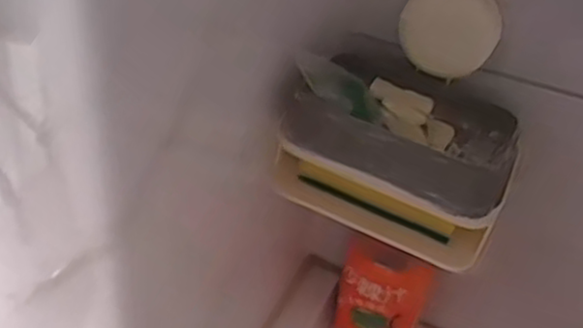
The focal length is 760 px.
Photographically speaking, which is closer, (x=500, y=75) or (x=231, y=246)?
(x=500, y=75)

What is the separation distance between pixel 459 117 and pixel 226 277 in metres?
0.21

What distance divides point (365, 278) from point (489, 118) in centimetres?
14.0

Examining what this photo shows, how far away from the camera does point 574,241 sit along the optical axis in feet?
1.59

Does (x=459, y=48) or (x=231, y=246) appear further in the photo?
(x=231, y=246)

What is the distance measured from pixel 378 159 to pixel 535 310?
0.717 ft

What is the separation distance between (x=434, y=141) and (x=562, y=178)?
9.1 cm

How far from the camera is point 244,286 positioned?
1.813 ft

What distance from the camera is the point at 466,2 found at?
404 millimetres

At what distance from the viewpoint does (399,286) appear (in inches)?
19.53

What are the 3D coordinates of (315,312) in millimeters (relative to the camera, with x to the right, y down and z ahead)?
(18, 112, 566)

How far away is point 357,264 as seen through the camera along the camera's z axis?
496 mm

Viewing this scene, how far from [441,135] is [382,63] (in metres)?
0.06

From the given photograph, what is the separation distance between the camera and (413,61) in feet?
1.43

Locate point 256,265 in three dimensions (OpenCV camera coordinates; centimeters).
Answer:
(-2.6, 7.5, 55.4)

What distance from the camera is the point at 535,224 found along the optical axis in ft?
1.60

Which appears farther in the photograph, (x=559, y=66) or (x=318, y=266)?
(x=318, y=266)

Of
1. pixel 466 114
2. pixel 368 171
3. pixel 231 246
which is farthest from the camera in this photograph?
pixel 231 246

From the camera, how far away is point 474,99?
0.43 meters

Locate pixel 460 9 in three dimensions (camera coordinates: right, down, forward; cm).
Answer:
(9.1, -8.3, 40.5)

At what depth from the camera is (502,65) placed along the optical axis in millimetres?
432

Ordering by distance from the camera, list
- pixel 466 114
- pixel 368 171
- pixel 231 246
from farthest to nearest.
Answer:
1. pixel 231 246
2. pixel 466 114
3. pixel 368 171

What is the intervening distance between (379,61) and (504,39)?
0.07 meters
